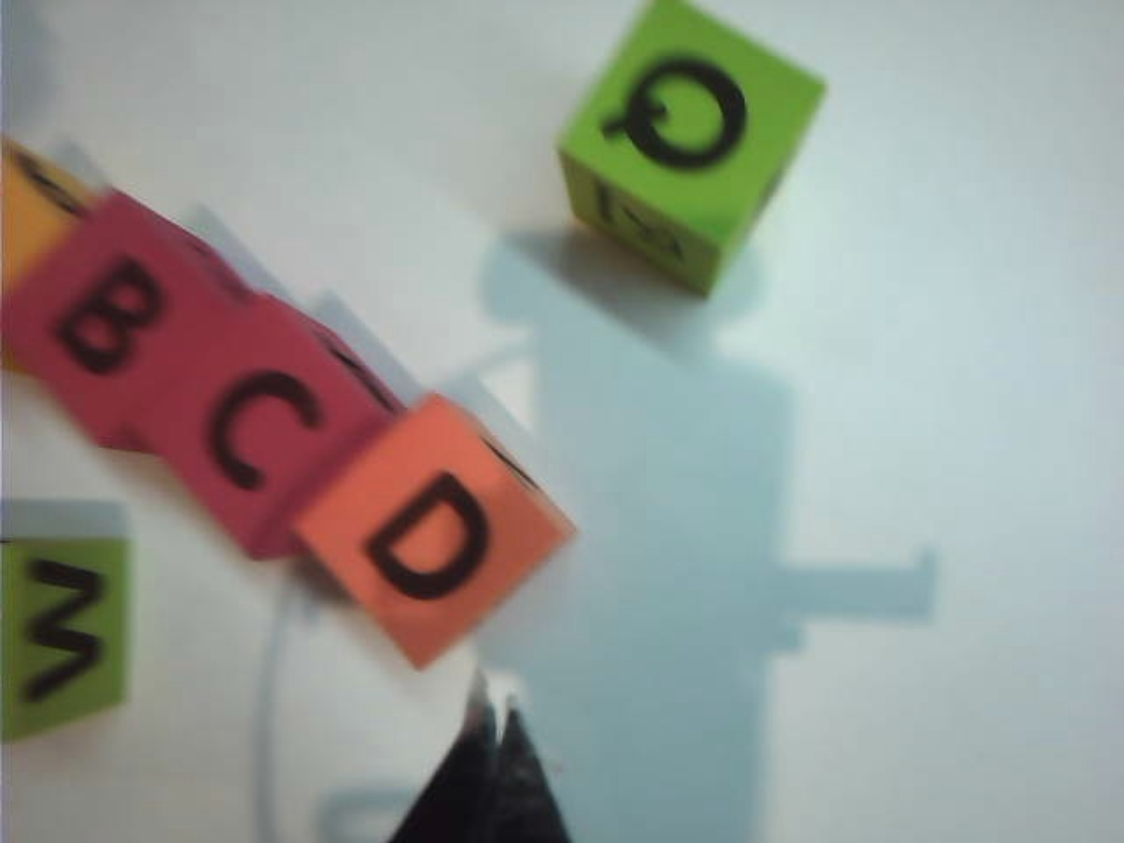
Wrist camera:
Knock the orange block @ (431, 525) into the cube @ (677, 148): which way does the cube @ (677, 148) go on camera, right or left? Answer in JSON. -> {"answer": "right"}
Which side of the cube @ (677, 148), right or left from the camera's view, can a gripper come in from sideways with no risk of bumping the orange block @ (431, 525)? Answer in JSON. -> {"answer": "right"}
